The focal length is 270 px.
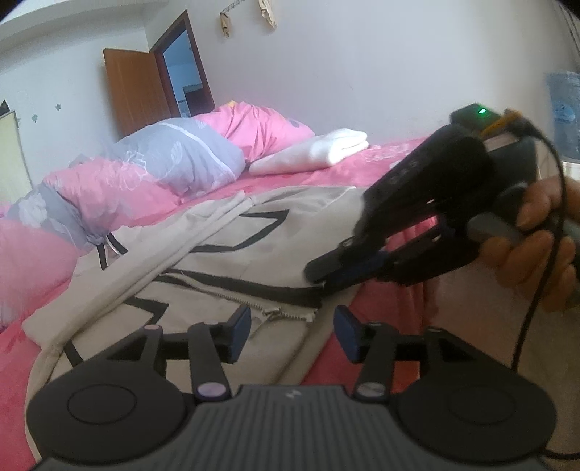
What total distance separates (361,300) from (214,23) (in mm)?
2406

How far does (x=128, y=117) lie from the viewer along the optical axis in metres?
1.97

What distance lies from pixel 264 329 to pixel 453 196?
0.16m

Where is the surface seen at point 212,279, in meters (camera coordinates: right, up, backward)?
(-0.078, -0.032, -0.258)

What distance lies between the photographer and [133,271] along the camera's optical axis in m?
0.34

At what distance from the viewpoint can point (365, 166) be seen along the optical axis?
55.8 centimetres

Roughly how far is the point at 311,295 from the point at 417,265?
0.08 metres

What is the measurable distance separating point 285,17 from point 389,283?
1.86m

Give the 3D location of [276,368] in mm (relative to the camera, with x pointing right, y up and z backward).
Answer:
(-10, -75, -157)

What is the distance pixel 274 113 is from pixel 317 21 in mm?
936

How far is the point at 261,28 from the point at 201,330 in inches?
80.64

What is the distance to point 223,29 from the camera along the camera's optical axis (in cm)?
154.6

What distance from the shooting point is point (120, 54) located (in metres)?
1.71

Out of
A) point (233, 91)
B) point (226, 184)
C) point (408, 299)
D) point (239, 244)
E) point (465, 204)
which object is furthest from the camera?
point (233, 91)

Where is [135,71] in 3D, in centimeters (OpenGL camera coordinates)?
(-155.7, 175.1, -194.8)

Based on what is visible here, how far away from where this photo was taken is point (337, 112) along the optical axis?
1.51 m

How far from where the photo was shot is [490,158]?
0.425 ft

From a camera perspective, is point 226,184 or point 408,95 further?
point 408,95

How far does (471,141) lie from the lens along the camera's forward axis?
0.12m

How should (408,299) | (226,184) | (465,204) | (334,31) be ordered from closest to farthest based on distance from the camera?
(465,204), (408,299), (226,184), (334,31)

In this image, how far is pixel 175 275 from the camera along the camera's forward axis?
0.30 metres

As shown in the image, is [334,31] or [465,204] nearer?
[465,204]

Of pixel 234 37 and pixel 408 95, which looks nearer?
pixel 408 95
